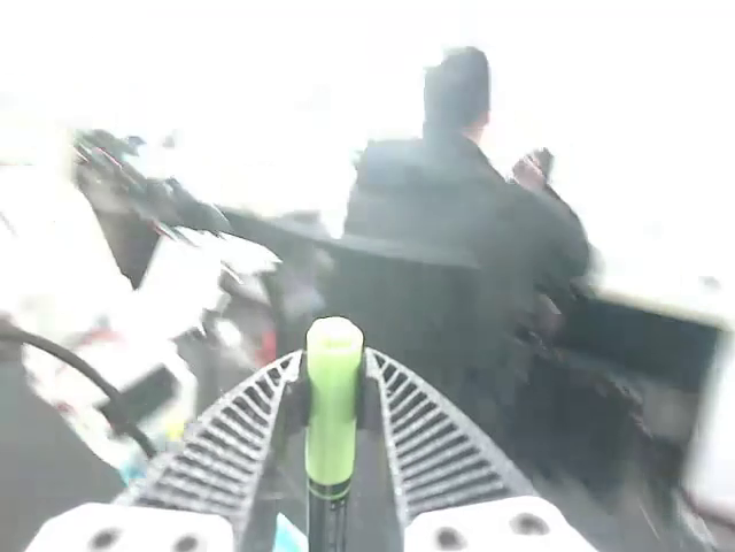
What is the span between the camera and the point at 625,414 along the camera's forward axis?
1.114 m

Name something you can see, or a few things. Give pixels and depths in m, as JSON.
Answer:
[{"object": "green-tipped marker", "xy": [333, 397], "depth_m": 0.124}]

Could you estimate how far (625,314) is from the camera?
3.550 feet

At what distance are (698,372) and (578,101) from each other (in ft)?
2.485

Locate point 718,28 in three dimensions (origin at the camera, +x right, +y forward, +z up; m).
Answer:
(0.815, 1.182, 0.550)

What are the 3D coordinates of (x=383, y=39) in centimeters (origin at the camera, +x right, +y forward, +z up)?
(7.5, 179.3, 78.6)

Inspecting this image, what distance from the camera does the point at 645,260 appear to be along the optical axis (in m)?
1.216

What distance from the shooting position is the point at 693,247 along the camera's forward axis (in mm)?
1163

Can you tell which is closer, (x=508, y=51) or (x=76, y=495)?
(x=76, y=495)

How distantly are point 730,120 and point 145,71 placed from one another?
1.858m

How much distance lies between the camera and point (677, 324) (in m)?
1.060

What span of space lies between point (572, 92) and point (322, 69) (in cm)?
88.0

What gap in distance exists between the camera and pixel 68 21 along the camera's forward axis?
1.882m

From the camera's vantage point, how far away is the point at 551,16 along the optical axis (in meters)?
1.477

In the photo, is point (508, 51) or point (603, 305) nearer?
point (603, 305)

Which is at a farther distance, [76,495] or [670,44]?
[670,44]

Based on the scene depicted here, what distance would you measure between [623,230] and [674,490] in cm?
59.0

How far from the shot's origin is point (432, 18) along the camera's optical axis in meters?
1.711
